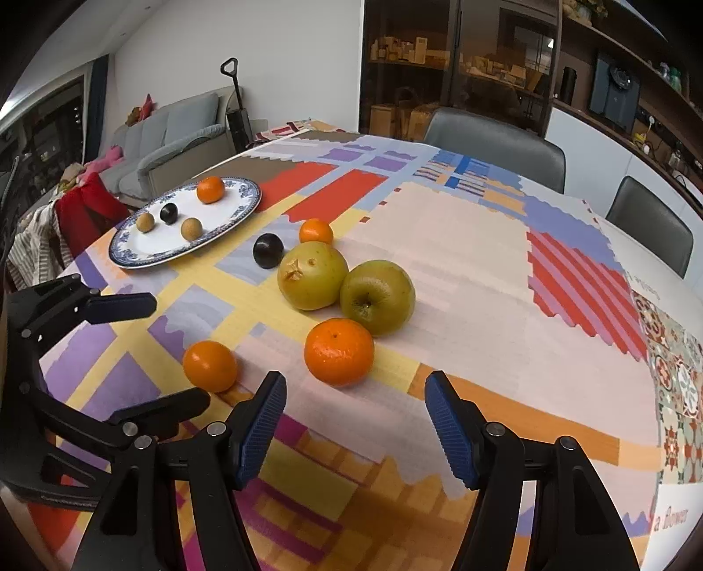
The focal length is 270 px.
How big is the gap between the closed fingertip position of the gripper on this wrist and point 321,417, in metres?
0.041

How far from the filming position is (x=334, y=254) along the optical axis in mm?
178

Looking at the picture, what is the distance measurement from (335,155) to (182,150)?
5.403 ft

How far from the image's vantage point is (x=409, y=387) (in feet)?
0.531

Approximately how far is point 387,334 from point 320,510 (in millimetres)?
114

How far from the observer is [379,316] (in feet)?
0.532

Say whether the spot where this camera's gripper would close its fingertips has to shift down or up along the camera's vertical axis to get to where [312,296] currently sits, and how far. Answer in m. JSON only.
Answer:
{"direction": "up", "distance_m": 0.041}

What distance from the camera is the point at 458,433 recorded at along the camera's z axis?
78 millimetres

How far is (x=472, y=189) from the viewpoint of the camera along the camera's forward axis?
379 mm

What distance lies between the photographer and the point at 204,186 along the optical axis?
0.296 meters

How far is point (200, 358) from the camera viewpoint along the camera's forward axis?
0.448 feet

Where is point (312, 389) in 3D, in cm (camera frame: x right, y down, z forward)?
(-2.7, 5.3, 15.9)

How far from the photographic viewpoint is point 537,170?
485 millimetres

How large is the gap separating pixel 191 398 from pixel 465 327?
0.187m

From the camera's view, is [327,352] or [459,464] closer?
[459,464]

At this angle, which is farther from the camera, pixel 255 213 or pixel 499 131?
pixel 499 131

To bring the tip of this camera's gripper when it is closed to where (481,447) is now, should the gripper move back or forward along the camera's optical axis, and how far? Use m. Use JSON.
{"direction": "back", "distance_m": 0.062}

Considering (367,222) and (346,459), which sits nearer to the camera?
(346,459)

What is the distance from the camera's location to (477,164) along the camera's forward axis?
483 mm

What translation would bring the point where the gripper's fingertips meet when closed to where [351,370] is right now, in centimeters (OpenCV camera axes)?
(-0.3, -0.1, 1.2)

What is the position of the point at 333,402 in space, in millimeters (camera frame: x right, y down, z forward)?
(-13, 59, 154)

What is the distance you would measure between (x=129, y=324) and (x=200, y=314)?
0.264 ft

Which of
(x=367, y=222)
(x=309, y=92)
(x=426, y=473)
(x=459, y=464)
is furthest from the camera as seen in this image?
(x=309, y=92)

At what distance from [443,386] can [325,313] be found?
0.376ft

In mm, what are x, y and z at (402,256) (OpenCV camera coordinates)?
(43, -44, 249)

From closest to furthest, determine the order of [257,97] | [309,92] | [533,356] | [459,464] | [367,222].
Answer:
[459,464], [533,356], [367,222], [309,92], [257,97]

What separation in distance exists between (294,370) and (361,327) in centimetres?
5.3
